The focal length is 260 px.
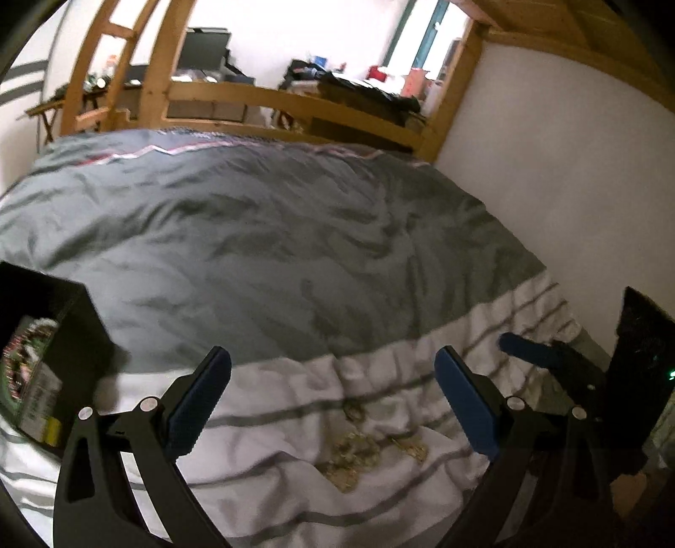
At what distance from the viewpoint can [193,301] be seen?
8.34 inches

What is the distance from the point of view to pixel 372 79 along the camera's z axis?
1431 mm

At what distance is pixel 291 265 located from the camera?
32.9 cm

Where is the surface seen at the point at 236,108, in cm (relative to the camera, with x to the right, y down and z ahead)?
(-75.4, -130.9, 157.4)

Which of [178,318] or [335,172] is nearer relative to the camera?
[178,318]

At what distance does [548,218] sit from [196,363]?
3.022ft

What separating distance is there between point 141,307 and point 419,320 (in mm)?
303

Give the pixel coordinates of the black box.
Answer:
(51,358)

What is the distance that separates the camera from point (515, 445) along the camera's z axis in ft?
0.157

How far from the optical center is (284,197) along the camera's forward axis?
436 millimetres

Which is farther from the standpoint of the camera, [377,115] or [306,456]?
[377,115]

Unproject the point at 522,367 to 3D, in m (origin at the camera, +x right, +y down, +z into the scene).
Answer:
(0.283, 0.132, 0.301)

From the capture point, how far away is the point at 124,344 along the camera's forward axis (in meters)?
0.157

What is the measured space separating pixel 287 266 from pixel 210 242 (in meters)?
0.101

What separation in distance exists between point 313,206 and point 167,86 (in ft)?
2.327

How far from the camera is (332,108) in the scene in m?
0.789

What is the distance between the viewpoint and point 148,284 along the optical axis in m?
0.201
